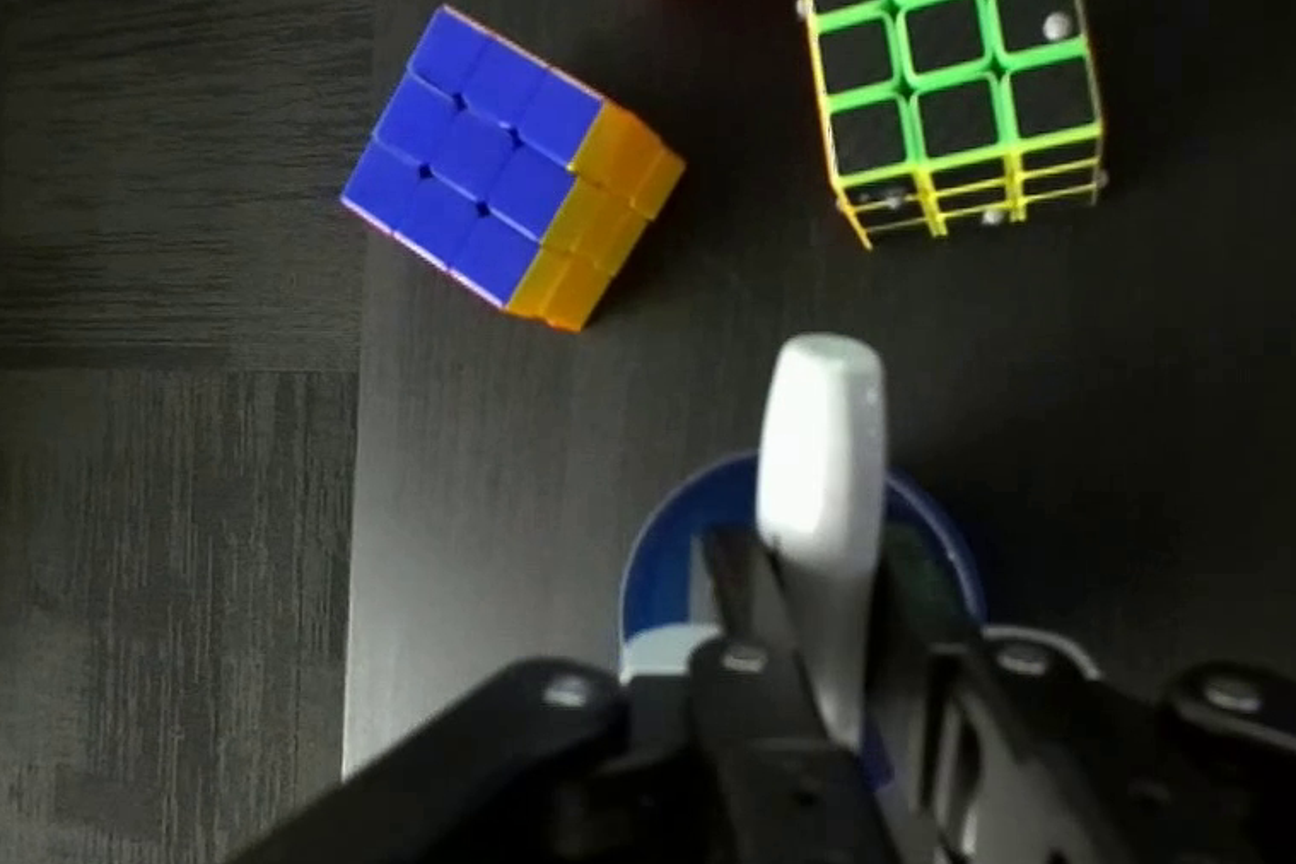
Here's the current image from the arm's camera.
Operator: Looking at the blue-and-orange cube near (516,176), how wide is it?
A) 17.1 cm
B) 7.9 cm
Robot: B
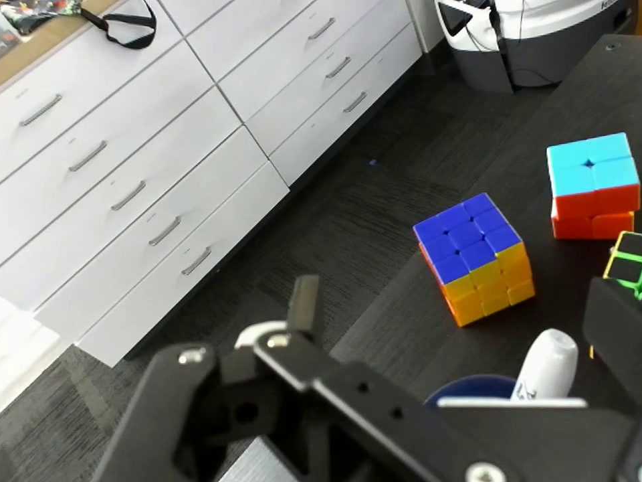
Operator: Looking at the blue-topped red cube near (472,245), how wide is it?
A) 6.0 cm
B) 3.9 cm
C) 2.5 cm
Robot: A
